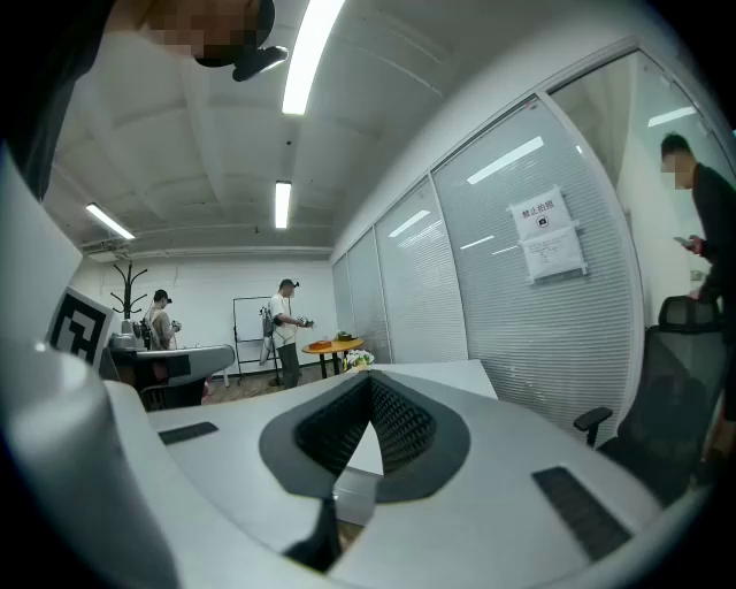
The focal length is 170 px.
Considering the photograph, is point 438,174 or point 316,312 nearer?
point 438,174

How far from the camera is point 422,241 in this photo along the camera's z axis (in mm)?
1688

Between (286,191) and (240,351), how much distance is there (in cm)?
379.1

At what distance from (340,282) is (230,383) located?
3.61m

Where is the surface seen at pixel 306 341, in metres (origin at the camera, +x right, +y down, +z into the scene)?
(-1.666, 1.349, 4.388)

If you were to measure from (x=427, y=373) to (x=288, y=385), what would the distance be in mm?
2341

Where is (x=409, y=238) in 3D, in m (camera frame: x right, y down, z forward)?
(0.453, -0.574, 1.857)

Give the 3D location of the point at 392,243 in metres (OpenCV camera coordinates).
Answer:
(0.302, -0.603, 2.166)

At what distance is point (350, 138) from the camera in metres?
2.28

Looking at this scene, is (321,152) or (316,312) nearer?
(321,152)

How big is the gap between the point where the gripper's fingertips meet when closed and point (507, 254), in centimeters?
130.0

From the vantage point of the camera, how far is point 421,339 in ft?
5.94

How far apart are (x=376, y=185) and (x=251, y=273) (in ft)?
12.53

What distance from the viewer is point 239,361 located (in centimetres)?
352.5

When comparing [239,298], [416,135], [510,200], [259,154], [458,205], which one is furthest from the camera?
[239,298]

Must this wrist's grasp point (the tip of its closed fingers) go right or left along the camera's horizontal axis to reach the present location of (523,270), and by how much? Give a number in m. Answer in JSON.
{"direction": "right", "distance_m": 0.983}

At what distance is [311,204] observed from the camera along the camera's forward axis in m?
3.92

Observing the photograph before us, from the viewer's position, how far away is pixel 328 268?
502.5 cm

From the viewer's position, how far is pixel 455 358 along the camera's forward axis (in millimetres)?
1402

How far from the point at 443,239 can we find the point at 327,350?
2.24m

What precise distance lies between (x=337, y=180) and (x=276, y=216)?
149.0 cm

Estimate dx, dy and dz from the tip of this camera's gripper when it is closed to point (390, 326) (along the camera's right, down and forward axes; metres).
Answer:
(0.301, 0.438, 2.247)

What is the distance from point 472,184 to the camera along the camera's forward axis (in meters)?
1.11

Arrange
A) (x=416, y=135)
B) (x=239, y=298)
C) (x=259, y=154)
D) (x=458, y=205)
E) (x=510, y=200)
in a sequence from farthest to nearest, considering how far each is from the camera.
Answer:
(x=239, y=298), (x=259, y=154), (x=416, y=135), (x=458, y=205), (x=510, y=200)

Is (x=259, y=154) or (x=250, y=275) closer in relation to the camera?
(x=259, y=154)

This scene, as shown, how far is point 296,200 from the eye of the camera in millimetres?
3691

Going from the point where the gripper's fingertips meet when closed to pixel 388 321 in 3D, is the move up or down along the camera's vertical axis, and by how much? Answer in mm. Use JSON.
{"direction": "down", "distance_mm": 381}
